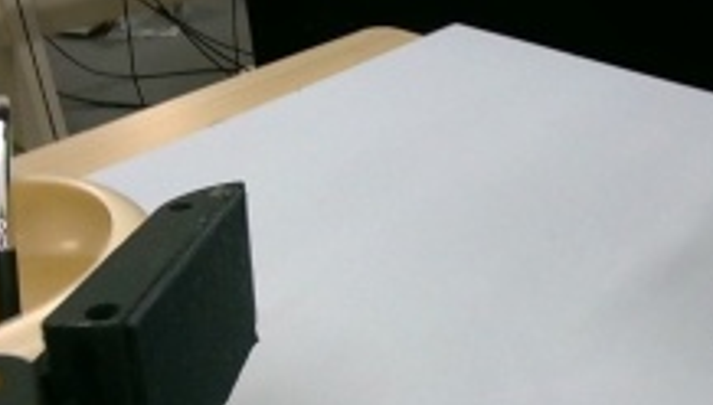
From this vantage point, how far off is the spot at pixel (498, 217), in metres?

About 0.388 metres.

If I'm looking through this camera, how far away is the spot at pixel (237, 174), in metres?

About 0.436 metres.

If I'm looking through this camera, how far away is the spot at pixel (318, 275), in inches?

About 13.8 inches.

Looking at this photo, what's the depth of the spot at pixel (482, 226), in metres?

About 0.381 metres.

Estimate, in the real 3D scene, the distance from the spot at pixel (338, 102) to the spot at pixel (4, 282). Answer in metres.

About 0.318 metres.

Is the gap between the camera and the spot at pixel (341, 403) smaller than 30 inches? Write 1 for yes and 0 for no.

1

